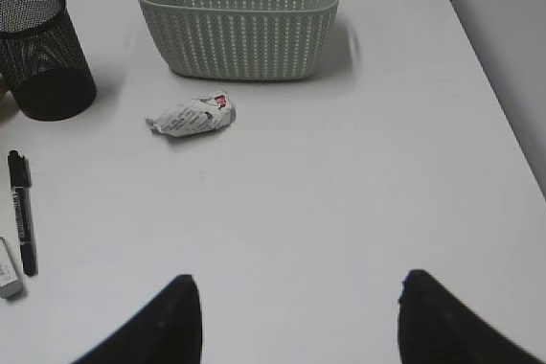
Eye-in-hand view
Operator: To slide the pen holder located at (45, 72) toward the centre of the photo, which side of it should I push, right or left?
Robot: left
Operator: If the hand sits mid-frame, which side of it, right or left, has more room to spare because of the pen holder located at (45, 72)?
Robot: right
